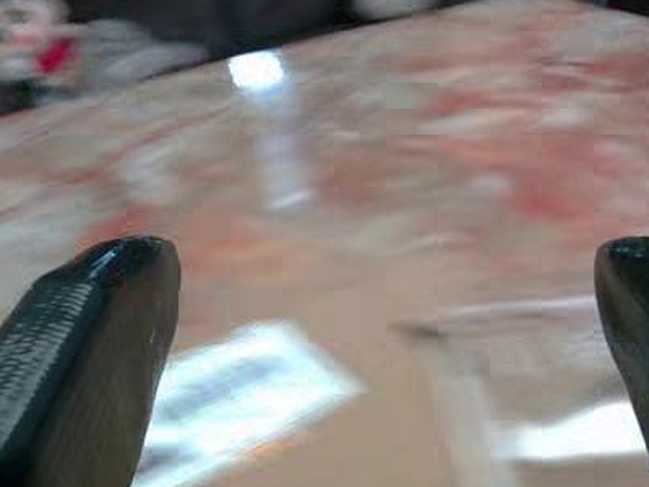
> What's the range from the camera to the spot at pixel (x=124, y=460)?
About 0.079 m
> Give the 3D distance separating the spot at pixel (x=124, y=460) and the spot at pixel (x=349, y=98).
About 0.558 m
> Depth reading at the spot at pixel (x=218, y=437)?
About 0.220 m
